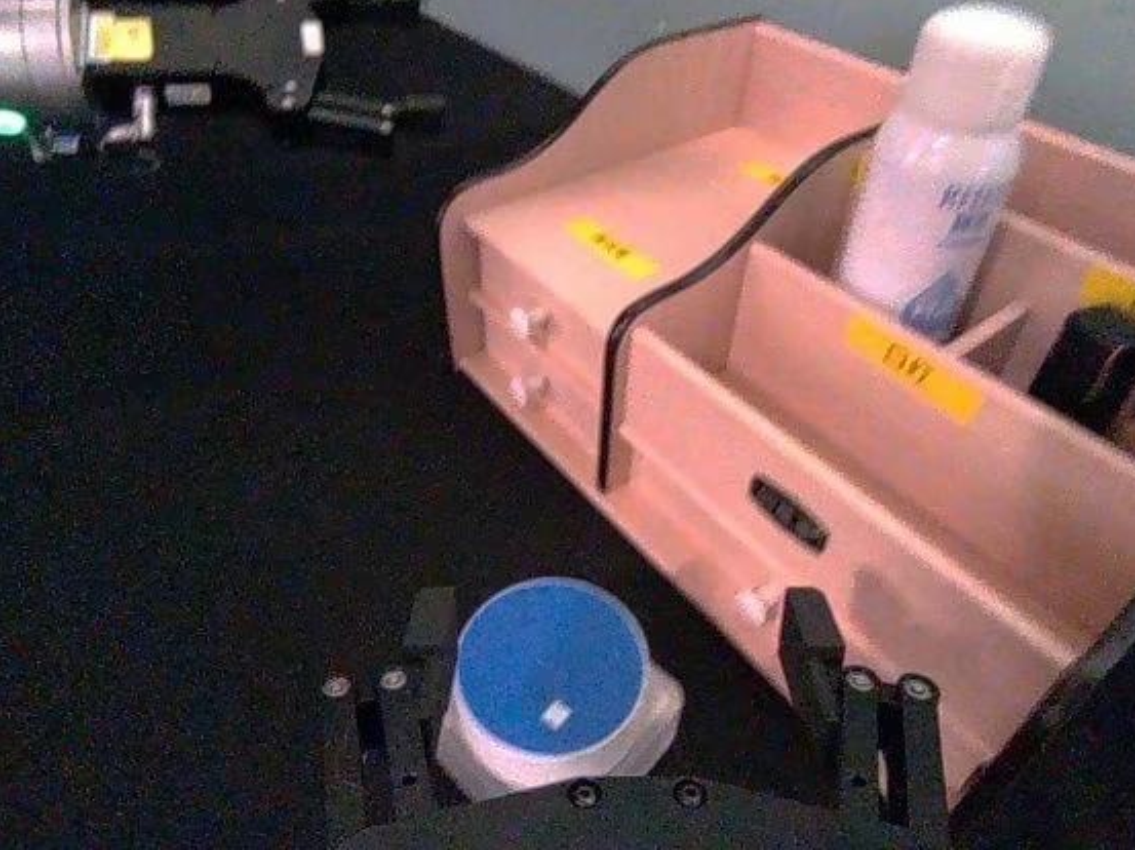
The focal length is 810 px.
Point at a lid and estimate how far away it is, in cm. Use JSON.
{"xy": [982, 54], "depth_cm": 22.5}
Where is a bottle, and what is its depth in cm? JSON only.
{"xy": [945, 161], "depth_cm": 24.1}
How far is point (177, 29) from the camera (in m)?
0.355
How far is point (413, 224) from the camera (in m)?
0.503
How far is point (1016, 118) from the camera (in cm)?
23.7
